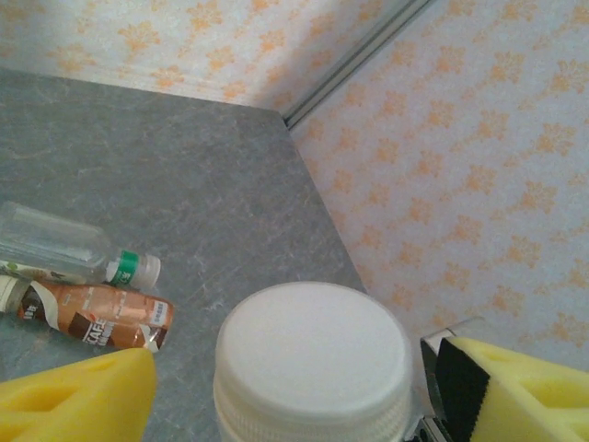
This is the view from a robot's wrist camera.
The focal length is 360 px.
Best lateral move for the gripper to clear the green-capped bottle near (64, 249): right.
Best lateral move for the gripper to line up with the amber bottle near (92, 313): left.
